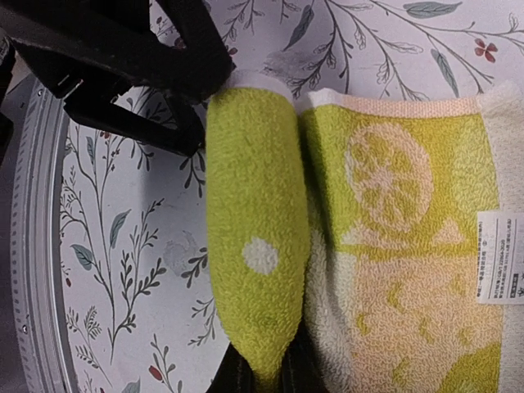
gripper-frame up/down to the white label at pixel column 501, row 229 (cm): 5 up
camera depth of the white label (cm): 7
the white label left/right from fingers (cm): 8 right
